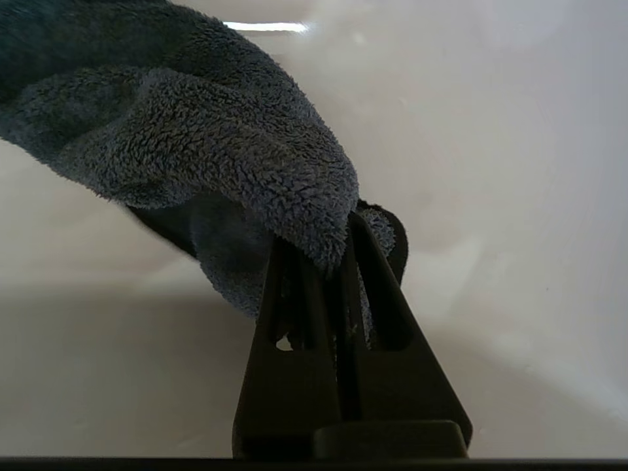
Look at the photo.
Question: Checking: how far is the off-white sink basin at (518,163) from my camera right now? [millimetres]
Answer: It's roughly 224 mm from the lens.

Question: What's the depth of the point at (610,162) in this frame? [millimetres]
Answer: 203 mm or so.

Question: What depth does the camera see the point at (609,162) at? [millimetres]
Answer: 203 mm, roughly.

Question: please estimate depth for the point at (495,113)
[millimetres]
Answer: I'd estimate 219 mm.

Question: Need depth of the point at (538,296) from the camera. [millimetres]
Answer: It's about 229 mm away.

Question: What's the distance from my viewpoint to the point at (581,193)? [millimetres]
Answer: It's roughly 213 mm from the lens.

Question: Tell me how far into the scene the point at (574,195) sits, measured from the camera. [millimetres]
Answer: The depth is 215 mm.

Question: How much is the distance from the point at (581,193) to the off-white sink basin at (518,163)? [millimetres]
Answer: Around 32 mm, point to point.

